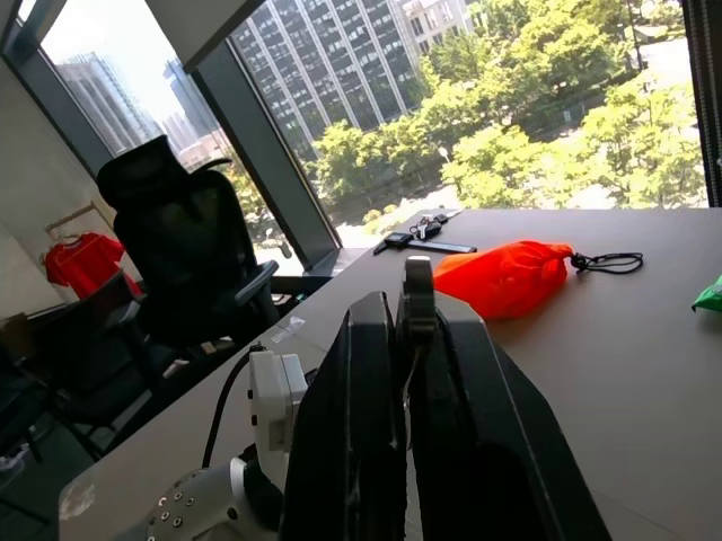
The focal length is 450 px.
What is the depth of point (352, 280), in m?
0.808
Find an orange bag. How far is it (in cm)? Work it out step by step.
Location: (512, 278)
Endpoints: (499, 246), (513, 317)
Size in pixels = sqrt((513 - 499)^2 + (317 - 246)^2) = 72 px
Actual size: about 8.3 cm
Distance from the camera = focal length * actual size / size in pixels = 450 * 8.3 / 72 = 51.9 cm
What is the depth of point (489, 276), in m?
0.515
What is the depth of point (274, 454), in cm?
27.2
